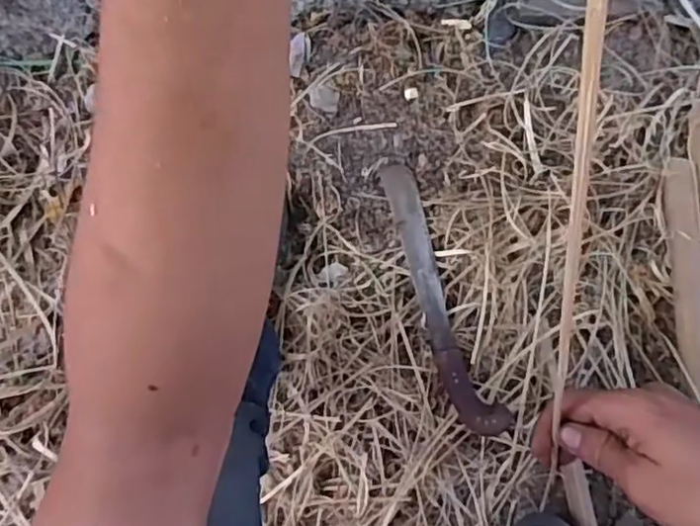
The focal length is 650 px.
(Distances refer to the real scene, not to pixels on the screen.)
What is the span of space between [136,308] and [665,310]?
907 mm

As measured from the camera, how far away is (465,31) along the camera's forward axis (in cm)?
100.8

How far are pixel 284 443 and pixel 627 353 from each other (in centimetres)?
50.4

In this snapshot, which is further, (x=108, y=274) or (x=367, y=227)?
(x=367, y=227)

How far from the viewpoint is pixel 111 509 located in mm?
254

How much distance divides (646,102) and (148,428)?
38.10 inches

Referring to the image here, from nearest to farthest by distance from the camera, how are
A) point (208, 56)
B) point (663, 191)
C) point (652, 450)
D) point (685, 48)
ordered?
1. point (208, 56)
2. point (652, 450)
3. point (663, 191)
4. point (685, 48)

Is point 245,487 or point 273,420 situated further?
point 273,420

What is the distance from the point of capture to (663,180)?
97.0cm

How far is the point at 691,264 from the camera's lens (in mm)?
936

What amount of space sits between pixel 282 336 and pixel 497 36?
0.559m

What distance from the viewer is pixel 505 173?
36.78 inches

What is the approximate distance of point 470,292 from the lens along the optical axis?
0.917 metres

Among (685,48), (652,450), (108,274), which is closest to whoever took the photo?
(108,274)

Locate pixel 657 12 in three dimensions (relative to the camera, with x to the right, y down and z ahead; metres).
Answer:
(0.508, -0.413, 1.074)

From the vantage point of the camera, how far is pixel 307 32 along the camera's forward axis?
3.224 ft

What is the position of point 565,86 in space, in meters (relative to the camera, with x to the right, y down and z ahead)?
(0.335, -0.275, 1.015)

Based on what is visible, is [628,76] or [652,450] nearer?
[652,450]

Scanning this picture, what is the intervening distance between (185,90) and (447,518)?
2.681 feet

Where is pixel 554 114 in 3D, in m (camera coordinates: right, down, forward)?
(0.312, -0.227, 0.996)

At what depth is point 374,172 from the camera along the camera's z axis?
973mm

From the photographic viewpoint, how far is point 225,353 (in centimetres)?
27.6

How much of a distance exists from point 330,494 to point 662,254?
23.46 inches
